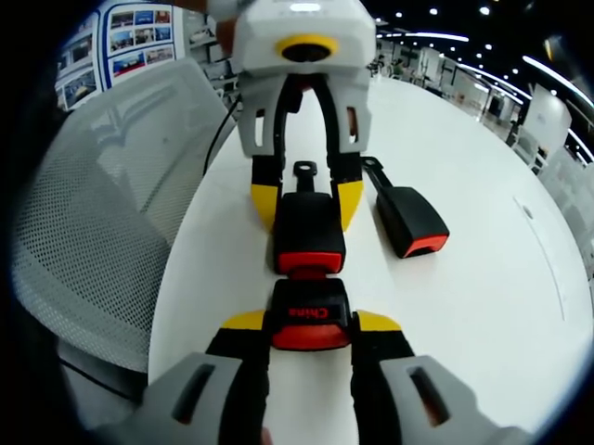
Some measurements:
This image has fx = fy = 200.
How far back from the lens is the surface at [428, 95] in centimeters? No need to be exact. Approximately 85 centimeters.
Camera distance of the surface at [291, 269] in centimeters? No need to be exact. It's roughly 14 centimeters from the lens.
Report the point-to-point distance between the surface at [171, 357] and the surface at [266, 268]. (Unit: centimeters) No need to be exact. They're about 11 centimeters apart.
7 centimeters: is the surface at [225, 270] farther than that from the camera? Yes
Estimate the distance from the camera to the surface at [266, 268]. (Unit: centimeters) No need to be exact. Roughly 15 centimeters from the viewpoint.
